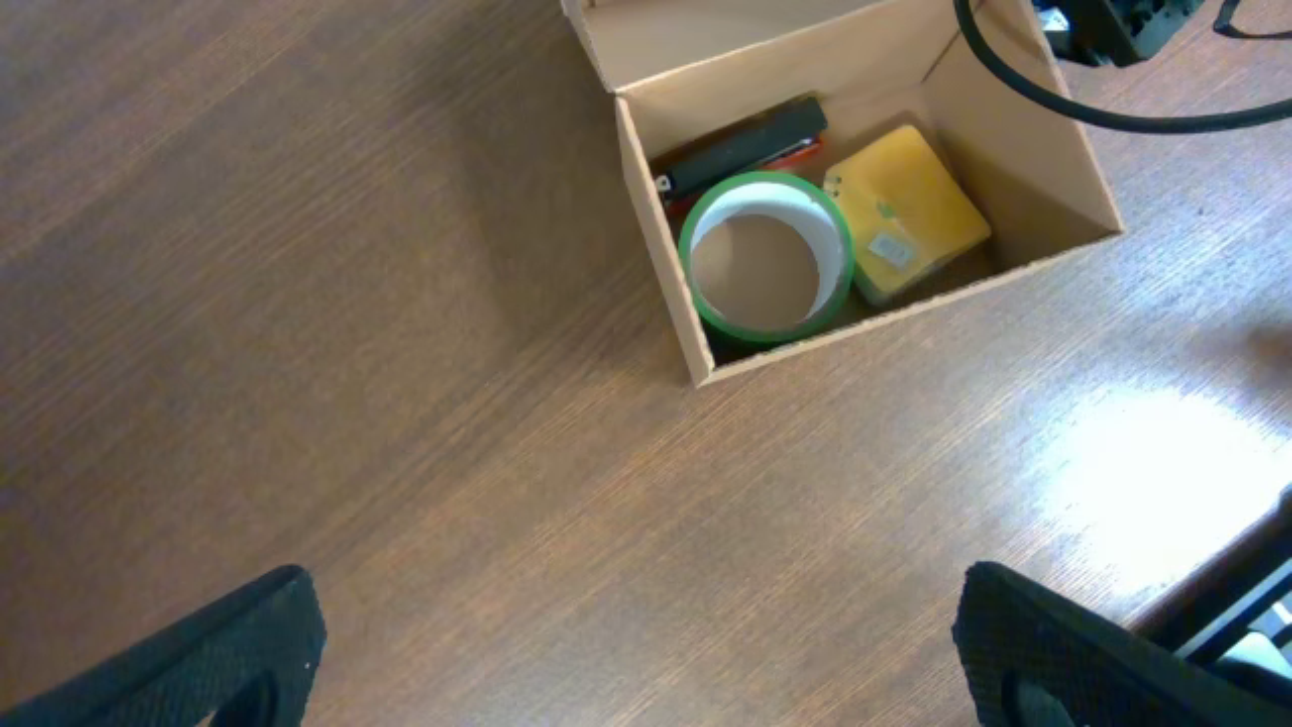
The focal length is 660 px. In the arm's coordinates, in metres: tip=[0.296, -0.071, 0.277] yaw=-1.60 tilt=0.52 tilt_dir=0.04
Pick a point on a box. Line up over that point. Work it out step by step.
Box: pixel (701, 61)
Spot straight below the gripper: (664, 454)
Gap right in the image ≈ 0.016 m
Gap up in the image ≈ 0.183 m
Image right, in the arm's axes = (cos(yaw), sin(yaw)) = (cos(-1.60), sin(-1.60)) = (-0.029, -1.000)
Image up, in the arm's axes = (-sin(yaw), cos(yaw)) = (1.000, -0.029)
Move = gap right × image right + gap up × image up = 0.016 × (-0.029, -1.000) + 0.183 × (1.000, -0.029) = (0.183, -0.021) m
Goal = tip + move = (0.296, -0.071) + (0.183, -0.021) = (0.479, -0.092) m
Length of the move = √(0.183² + (-0.021)²) = 0.184 m
Lined up before the move (within 0.02 m)? 0.184 ≥ 0.02, so no
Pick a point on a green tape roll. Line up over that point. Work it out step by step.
Green tape roll: pixel (774, 194)
Spot straight below the gripper: (664, 454)
Gap right in the image ≈ 0.058 m
Gap up in the image ≈ 0.142 m
Image right, in the arm's axes = (cos(yaw), sin(yaw)) = (cos(-1.60), sin(-1.60)) = (-0.029, -1.000)
Image up, in the arm's axes = (-sin(yaw), cos(yaw)) = (1.000, -0.029)
Move = gap right × image right + gap up × image up = 0.058 × (-0.029, -1.000) + 0.142 × (1.000, -0.029) = (0.140, -0.062) m
Goal = tip + move = (0.296, -0.071) + (0.140, -0.062) = (0.436, -0.133) m
Length of the move = √(0.140² + (-0.062)²) = 0.153 m
Lined up before the move (within 0.02 m)? 0.153 ≥ 0.02, so no
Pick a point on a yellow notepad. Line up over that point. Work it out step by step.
Yellow notepad: pixel (917, 223)
Spot straight below the gripper: (664, 454)
Gap right in the image ≈ 0.139 m
Gap up in the image ≈ 0.131 m
Image right, in the arm's axes = (cos(yaw), sin(yaw)) = (cos(-1.60), sin(-1.60)) = (-0.029, -1.000)
Image up, in the arm's axes = (-sin(yaw), cos(yaw)) = (1.000, -0.029)
Move = gap right × image right + gap up × image up = 0.139 × (-0.029, -1.000) + 0.131 × (1.000, -0.029) = (0.127, -0.143) m
Goal = tip + move = (0.296, -0.071) + (0.127, -0.143) = (0.423, -0.214) m
Length of the move = √(0.127² + (-0.143)²) = 0.191 m
Lined up before the move (within 0.02 m)? 0.191 ≥ 0.02, so no
